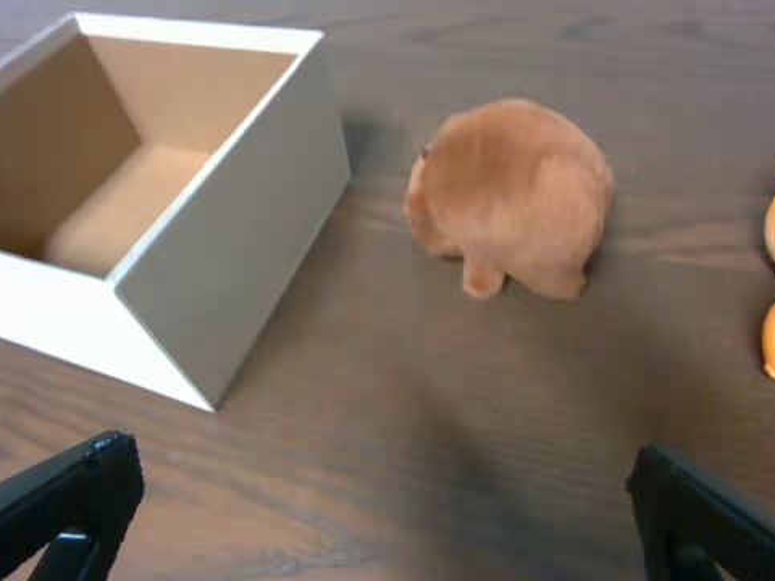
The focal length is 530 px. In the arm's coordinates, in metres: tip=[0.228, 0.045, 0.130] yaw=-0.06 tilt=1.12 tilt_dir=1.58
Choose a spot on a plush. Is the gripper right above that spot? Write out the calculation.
Plush: pixel (509, 186)
Where the gripper would land: below the image
Offset right in the image ≈ 0.049 m
Offset up in the image ≈ 0.154 m
Image right, in the arm's axes = (cos(yaw), sin(yaw)) = (cos(-0.06), sin(-0.06)) = (0.998, -0.060)
Image up, in the arm's axes = (-sin(yaw), cos(yaw)) = (0.060, 0.998)
Move = offset right · image right + offset up · image up = 0.049 · (0.998, -0.060) + 0.154 · (0.060, 0.998) = (0.058, 0.151) m
New position = tip + move = (0.228, 0.045) + (0.058, 0.151) = (0.286, 0.196) m
Distance to move = √(0.058² + 0.151²) = 0.162 m
Lined up (within 0.02 m)? 0.162 ≥ 0.02, so no
